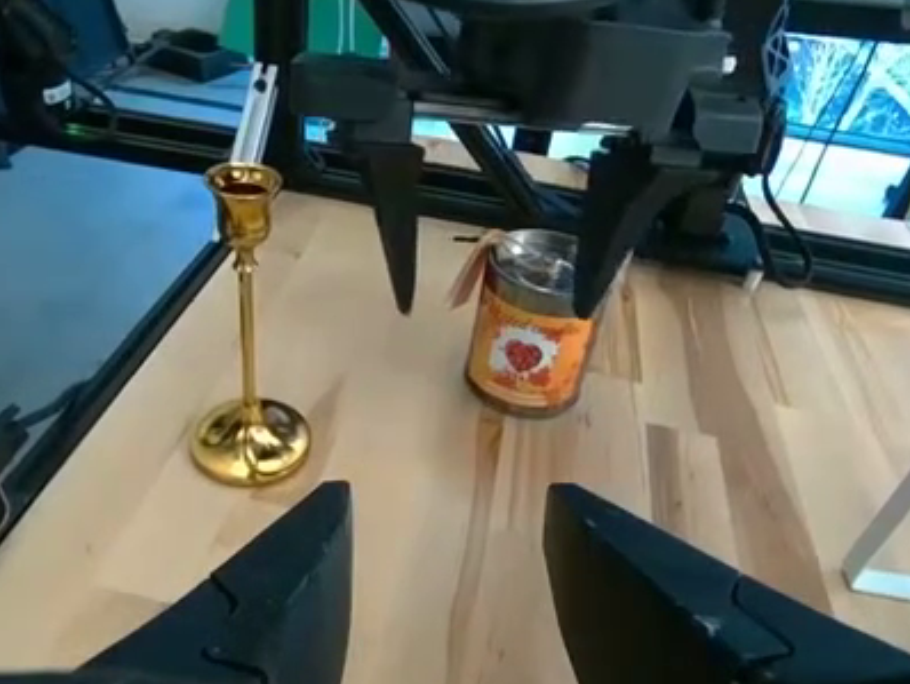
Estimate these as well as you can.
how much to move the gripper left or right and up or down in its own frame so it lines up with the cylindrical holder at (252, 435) Move 9 cm to the left and 12 cm down.
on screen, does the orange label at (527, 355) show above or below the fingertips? In the photo, the orange label at (527, 355) is above the fingertips.
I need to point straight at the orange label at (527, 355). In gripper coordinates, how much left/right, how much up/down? The alignment correction needed for the orange label at (527, 355) in the gripper's frame is 7 cm to the right and 8 cm down.
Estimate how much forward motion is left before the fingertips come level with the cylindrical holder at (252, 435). 28 cm along the approach axis.
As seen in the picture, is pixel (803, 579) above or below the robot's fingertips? Pixel (803, 579) appears below the robot's fingertips in the picture.
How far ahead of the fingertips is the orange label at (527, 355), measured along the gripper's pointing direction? It's 31 cm.
